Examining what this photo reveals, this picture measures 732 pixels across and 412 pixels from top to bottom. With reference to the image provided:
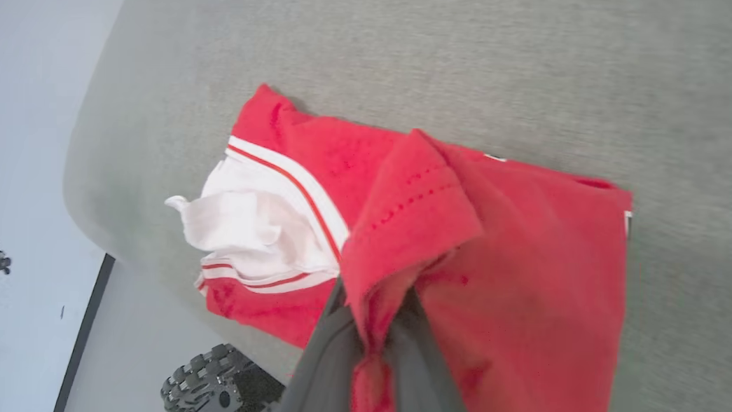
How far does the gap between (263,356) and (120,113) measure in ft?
1.136

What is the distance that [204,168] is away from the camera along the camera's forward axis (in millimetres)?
315

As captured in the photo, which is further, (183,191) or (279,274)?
(183,191)

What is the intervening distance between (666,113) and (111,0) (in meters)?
1.145

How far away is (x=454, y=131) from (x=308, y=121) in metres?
0.102

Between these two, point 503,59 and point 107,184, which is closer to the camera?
point 503,59

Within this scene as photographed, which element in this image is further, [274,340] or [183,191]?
[183,191]

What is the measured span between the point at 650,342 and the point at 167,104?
1.414 feet

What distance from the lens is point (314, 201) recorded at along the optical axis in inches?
8.72

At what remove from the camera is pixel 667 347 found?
0.151 m

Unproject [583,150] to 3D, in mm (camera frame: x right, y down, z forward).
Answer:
(112, -28, 175)

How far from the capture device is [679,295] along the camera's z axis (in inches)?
5.95

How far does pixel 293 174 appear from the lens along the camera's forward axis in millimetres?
231

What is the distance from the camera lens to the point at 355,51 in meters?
0.250

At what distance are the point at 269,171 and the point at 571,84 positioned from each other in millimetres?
192

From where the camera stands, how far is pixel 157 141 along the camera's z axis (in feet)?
1.183

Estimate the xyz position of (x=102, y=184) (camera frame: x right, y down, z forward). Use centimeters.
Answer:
(-32.4, -2.6, 42.0)

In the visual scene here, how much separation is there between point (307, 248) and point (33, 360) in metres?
1.226

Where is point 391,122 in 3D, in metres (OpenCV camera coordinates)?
(0.017, -0.055, 0.226)

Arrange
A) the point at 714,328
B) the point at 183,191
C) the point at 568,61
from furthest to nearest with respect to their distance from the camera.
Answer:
the point at 183,191 > the point at 568,61 > the point at 714,328

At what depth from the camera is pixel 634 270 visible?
160mm

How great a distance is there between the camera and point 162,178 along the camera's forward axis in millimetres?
350

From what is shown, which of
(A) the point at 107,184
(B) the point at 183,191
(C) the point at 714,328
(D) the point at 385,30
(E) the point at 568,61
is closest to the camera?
(C) the point at 714,328
